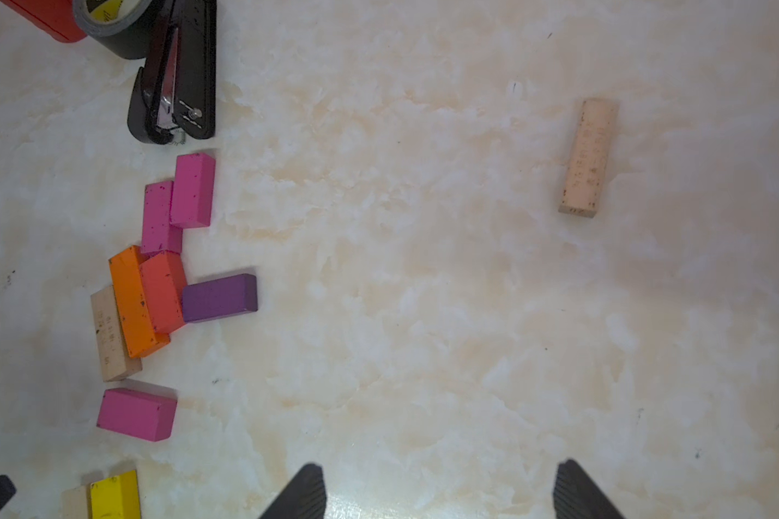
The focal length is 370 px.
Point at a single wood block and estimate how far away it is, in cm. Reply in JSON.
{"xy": [589, 156], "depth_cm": 25.8}
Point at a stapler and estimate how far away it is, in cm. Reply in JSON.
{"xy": [177, 61], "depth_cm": 32.8}
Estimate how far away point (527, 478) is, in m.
0.247
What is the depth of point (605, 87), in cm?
27.8
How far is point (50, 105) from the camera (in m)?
0.393
